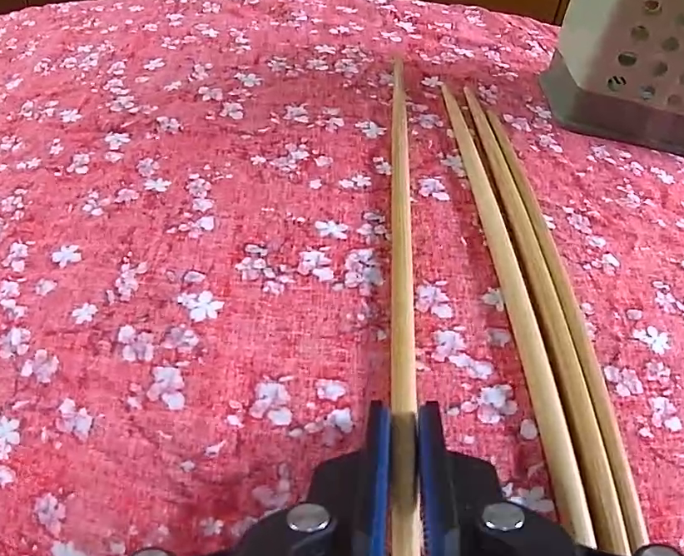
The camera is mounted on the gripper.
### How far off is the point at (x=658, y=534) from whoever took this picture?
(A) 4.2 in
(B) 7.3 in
(A)

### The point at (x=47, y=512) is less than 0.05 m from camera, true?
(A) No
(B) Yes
(A)

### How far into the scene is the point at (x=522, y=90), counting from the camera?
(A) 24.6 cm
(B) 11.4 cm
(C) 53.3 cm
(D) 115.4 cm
(A)

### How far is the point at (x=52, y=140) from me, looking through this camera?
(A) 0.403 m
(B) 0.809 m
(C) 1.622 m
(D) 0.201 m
(D)

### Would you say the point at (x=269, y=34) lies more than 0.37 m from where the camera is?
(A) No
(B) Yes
(A)

